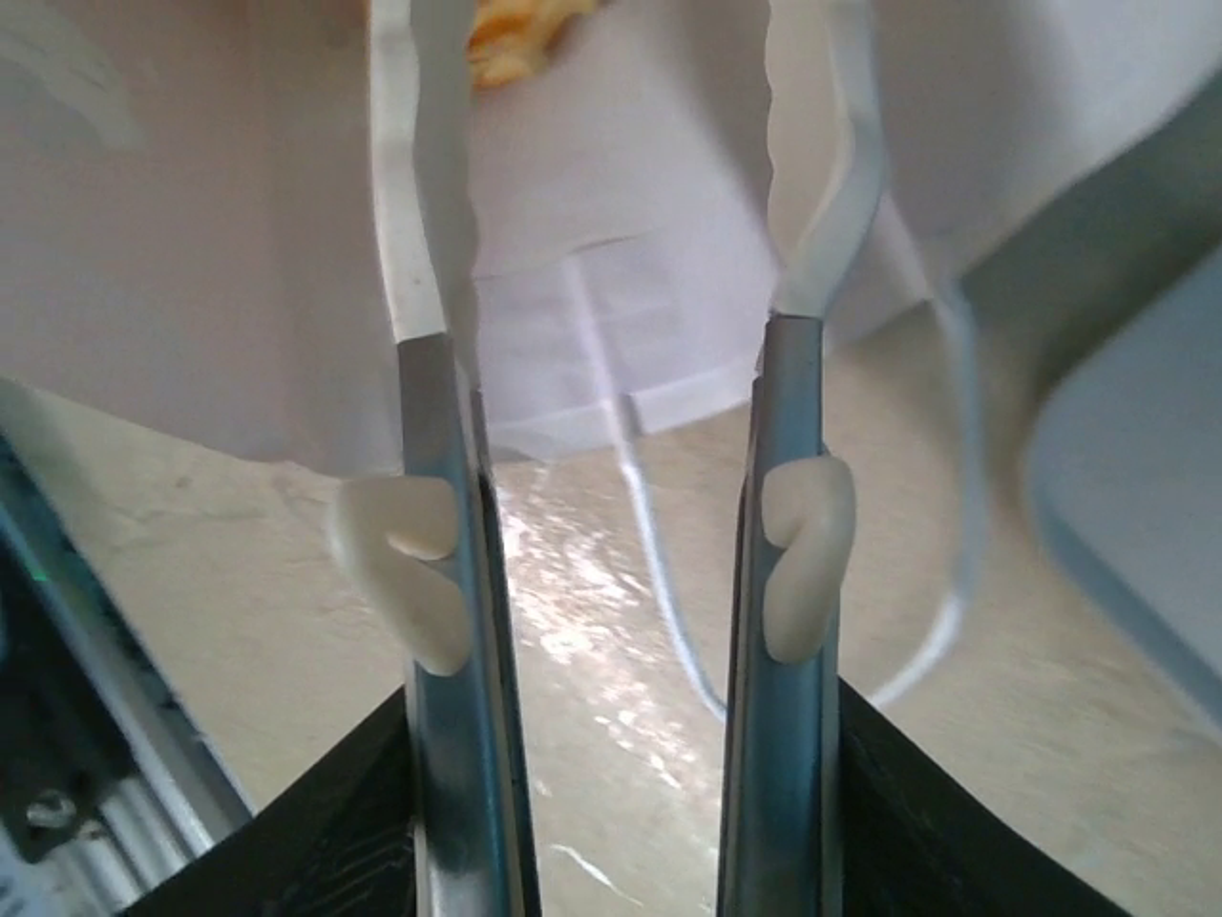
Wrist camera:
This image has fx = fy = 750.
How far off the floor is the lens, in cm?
20.4 cm
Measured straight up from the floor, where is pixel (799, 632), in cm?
13.1 cm
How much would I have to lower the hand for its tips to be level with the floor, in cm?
11.4 cm
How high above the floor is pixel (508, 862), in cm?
14.0 cm
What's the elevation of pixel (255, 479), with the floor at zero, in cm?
0.0 cm
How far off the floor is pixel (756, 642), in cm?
13.0 cm
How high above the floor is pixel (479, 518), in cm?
12.8 cm
